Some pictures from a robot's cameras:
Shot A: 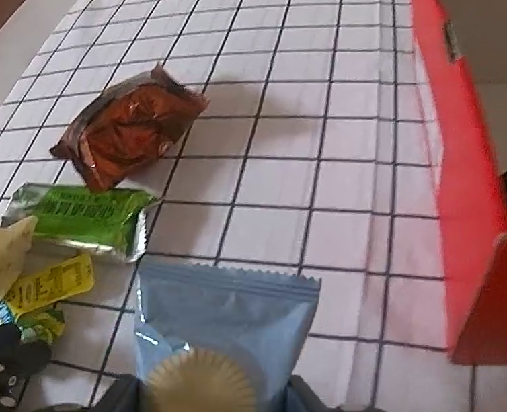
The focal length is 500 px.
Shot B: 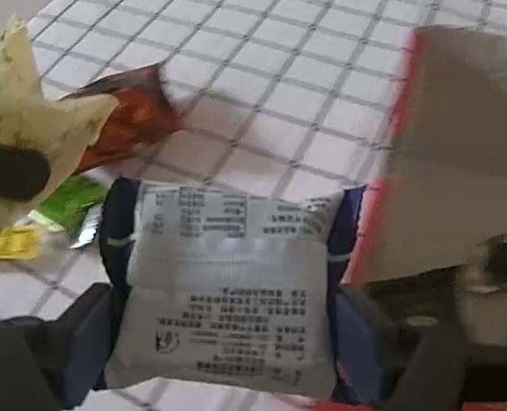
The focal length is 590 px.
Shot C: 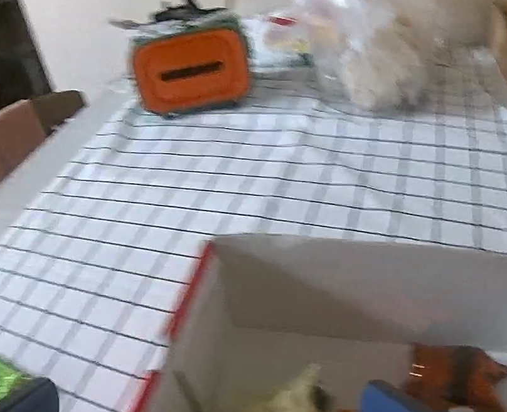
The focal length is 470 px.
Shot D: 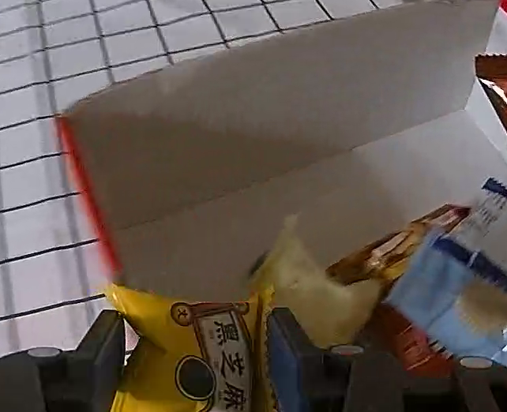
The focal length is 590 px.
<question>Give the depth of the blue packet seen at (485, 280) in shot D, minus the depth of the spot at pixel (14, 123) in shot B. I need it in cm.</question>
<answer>10.1cm</answer>
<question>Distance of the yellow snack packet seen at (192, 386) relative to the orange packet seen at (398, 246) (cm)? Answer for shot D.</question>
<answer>19.9cm</answer>
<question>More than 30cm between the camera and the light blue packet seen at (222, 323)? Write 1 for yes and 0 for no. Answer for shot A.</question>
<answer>0</answer>
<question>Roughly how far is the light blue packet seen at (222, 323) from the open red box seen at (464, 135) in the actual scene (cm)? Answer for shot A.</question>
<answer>11.8cm</answer>
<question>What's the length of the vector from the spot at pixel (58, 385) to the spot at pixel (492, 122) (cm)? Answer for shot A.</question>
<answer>31.1cm</answer>
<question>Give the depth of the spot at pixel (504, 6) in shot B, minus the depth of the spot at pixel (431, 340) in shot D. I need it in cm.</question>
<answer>22.9cm</answer>
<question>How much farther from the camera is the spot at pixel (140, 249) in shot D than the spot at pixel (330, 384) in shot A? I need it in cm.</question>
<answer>12.2cm</answer>
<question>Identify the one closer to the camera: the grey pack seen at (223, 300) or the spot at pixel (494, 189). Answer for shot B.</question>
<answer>The grey pack seen at (223, 300)</answer>
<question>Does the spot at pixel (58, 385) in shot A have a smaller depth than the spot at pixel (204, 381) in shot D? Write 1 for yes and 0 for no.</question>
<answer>0</answer>
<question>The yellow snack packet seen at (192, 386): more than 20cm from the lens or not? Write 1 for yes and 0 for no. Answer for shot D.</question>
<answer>0</answer>
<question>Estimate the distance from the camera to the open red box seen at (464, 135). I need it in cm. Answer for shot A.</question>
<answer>18.1cm</answer>
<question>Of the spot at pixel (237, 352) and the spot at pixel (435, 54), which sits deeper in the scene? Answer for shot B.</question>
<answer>The spot at pixel (435, 54)</answer>
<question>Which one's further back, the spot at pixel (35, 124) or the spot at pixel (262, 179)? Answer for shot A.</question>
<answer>The spot at pixel (35, 124)</answer>
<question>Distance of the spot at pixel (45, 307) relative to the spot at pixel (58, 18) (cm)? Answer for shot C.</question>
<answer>106.2cm</answer>
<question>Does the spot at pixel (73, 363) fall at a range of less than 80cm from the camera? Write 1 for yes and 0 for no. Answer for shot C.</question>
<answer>1</answer>
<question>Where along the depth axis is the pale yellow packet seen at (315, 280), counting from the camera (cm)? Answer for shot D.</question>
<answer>27.9cm</answer>
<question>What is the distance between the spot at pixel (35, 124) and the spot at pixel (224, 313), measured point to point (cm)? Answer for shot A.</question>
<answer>33.8cm</answer>
